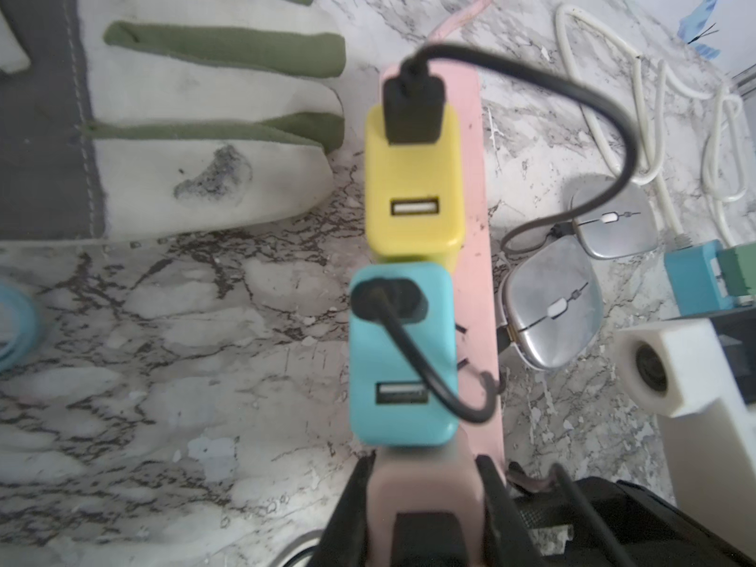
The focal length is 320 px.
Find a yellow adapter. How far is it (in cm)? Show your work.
Location: (415, 176)
Edge pixels: (364, 191), (463, 188)
Apparent size = √((463 − 364)² + (191 − 188)²) = 99 px
Actual size ≈ 2.5 cm
Distance from the camera = focal length × actual size / apparent size = 320 × 2.5 / 99 = 8.1 cm
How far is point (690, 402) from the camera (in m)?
0.101
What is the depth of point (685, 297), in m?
0.300
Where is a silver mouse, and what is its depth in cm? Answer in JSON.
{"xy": [557, 284], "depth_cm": 18.1}
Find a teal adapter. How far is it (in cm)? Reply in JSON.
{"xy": [375, 358], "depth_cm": 7.2}
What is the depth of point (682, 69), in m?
0.431
